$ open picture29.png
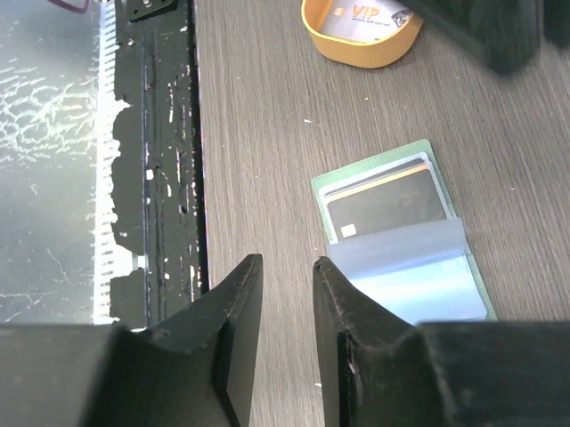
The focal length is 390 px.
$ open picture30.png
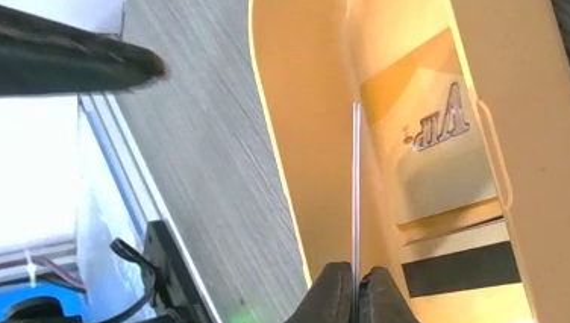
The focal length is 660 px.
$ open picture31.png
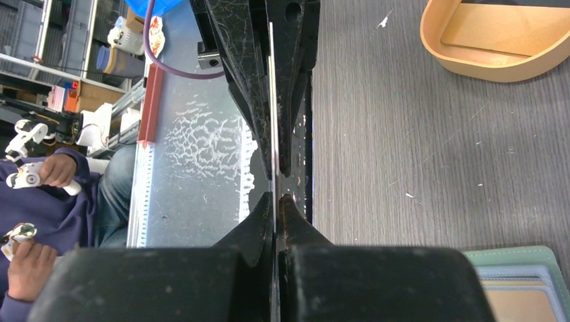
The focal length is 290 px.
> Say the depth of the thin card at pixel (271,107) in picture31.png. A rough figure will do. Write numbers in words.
Fourteen centimetres.
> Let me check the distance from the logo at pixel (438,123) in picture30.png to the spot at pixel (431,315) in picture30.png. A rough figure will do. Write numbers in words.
Seven centimetres.
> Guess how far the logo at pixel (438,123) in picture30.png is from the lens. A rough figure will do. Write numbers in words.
Twenty-one centimetres.
